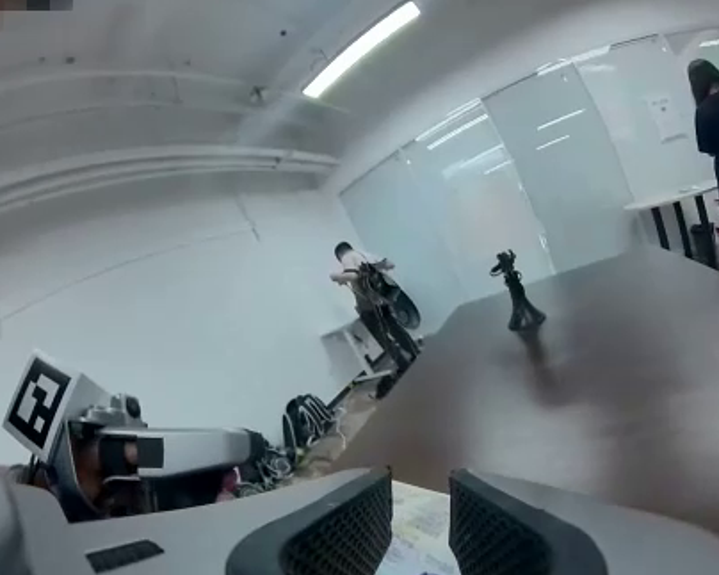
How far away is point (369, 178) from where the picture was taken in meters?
3.487

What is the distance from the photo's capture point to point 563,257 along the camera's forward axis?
2.389 metres

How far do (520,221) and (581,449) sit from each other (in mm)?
2963

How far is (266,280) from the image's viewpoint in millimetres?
2880

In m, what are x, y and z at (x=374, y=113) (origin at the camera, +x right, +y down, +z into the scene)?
(0.109, -2.186, 3.192)

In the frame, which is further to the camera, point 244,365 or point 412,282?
point 412,282

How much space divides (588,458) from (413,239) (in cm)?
330.5

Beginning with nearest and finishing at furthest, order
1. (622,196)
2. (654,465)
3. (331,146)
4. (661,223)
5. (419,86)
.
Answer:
(654,465) < (661,223) < (622,196) < (419,86) < (331,146)

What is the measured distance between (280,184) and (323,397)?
263.5 cm

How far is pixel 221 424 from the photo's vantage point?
2067 mm

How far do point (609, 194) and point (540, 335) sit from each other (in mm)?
2760

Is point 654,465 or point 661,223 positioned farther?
point 661,223

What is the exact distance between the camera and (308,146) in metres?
3.687

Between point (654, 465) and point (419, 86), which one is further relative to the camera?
point (419, 86)

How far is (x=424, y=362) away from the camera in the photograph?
67.9 cm

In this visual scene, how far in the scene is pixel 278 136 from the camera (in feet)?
11.143

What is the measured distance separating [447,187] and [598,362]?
301.8 centimetres

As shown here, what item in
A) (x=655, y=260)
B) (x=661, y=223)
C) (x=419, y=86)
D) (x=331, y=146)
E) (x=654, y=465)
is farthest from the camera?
(x=331, y=146)

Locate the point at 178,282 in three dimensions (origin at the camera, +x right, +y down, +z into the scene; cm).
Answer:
(-161.3, -9.2, 230.2)

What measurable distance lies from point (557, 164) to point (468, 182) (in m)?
0.971

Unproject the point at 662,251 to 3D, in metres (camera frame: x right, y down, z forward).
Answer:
(0.879, -0.158, 0.498)

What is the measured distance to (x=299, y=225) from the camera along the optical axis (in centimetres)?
340.9

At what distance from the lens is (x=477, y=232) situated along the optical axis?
2888 millimetres
